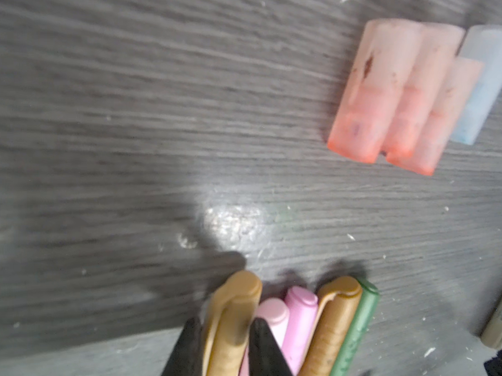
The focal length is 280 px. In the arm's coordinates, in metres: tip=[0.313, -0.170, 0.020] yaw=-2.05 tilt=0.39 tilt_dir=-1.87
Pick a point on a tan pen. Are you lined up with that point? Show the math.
Tan pen: pixel (340, 293)
Going straight down, the gripper lands at: (221, 338)
Error right in the image ≈ 0.054 m
Error up in the image ≈ -0.004 m
Image right, in the arm's axes = (cos(yaw), sin(yaw)) = (cos(-2.05), sin(-2.05)) = (-0.461, -0.887)
Image up, in the arm's axes = (-sin(yaw), cos(yaw)) = (0.887, -0.461)
Move = error right × image right + error up × image up = 0.054 × (-0.461, -0.887) + (-0.004) × (0.887, -0.461) = (-0.028, -0.046) m
Target = tip + move = (0.313, -0.170) + (-0.028, -0.046) = (0.285, -0.216) m
Length of the move = √((-0.028)² + (-0.046)²) = 0.054 m
Lined up (within 0.02 m)? 0.054 ≥ 0.02, so no
